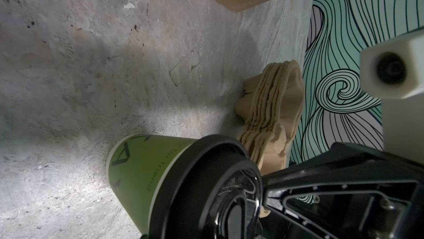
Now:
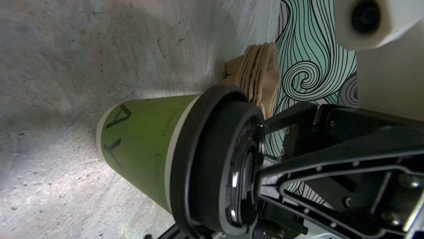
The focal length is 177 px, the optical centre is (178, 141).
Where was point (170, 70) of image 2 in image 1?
[182, 97]
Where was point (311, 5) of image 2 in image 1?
[350, 8]
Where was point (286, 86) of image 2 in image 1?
[320, 97]
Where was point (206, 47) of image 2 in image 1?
[221, 69]
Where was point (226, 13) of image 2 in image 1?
[244, 32]
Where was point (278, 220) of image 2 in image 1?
out of view
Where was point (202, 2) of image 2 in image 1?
[216, 28]
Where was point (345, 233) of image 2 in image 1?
moved
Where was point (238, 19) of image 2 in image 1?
[258, 36]
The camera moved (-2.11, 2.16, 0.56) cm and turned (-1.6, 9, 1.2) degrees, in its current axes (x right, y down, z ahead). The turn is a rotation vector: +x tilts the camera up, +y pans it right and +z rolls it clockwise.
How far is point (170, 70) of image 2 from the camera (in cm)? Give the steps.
Same point in image 1: (182, 97)
Lens distortion: small, but non-square pixels can throw off triangulation
Estimated depth ≈ 21.3 cm
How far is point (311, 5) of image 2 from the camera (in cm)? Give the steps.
Same point in image 1: (350, 8)
Lens distortion: small, but non-square pixels can throw off triangulation
Estimated depth ≈ 52.2 cm
